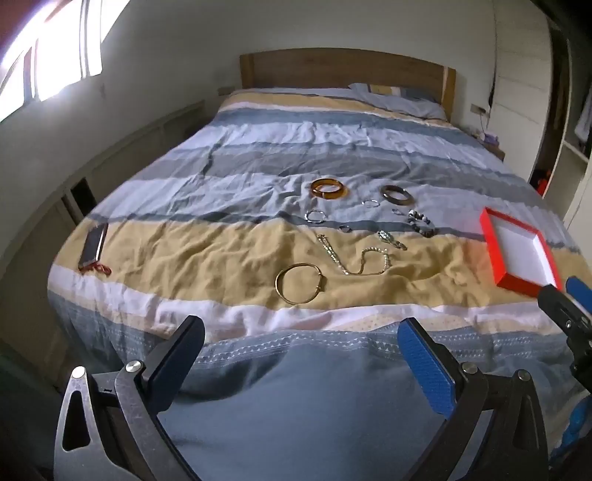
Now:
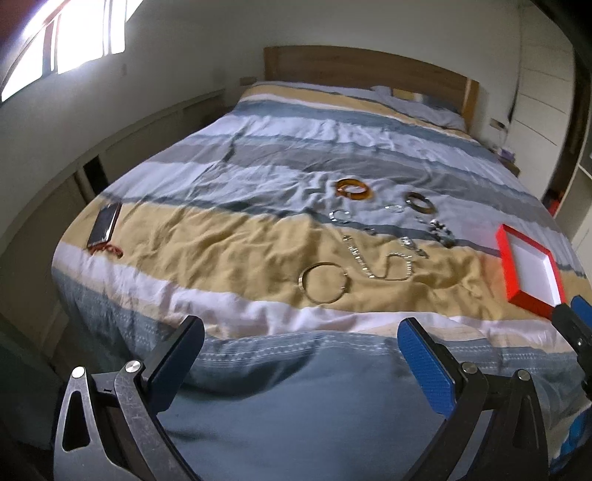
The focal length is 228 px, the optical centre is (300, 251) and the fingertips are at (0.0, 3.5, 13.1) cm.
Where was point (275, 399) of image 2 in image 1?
[251, 396]
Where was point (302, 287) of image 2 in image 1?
[277, 290]
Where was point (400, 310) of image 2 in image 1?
[376, 303]
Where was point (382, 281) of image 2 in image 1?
[358, 276]
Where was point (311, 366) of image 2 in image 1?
[283, 363]
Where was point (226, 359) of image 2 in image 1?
[205, 361]
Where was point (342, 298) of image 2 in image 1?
[317, 297]
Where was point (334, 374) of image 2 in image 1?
[307, 371]
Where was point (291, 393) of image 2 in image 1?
[268, 392]
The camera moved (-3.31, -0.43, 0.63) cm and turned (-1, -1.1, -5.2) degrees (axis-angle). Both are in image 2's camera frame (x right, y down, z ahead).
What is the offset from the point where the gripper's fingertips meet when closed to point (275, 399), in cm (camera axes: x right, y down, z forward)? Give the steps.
In image 1: (251, 396)
Lens distortion: too large to triangulate
Depth ≈ 19.9 cm
Right of the camera ≈ -2.6 cm
Down from the camera ≈ 15.2 cm
Offset = (right, down, depth) - fingertips = (-2.6, 15.2, 19.9) - (0.0, 3.5, 13.1) = (-2.6, 11.7, 6.8) cm
Would closing now pinch that exact spot? no
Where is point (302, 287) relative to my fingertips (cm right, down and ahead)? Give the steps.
In image 1: (277, 290)
Lens distortion: small
With the camera's turn undone = (277, 290) rotated by (1, 1.1, 5.2) degrees = (278, 284)
Disparity in x = 278 - 302 = -24 px
Pixels from centre = 278 - 300 = -22 px
Depth = (focal length × move right - pixels from centre × move ahead) / disparity = (228 × (-3.31) - (-22) × 0.63) / (-24) = (-754.68 - (-13.86)) / (-24) = -740.82 / (-24) = 30.9 cm
Right of the camera = (x - centre x) × depth / focal length = (302 - 300) × 30.9 / 228 = 0.3 cm
Down from the camera = (y - centre y) × depth / focal length = (287 - 251) × 30.9 / 228 = 4.9 cm
Offset = (right, down, depth) - fingertips = (0.3, 4.9, 30.9) - (0.0, 3.5, 13.1) = (0.3, 1.4, 17.8) cm
Would closing now pinch that exact spot? no
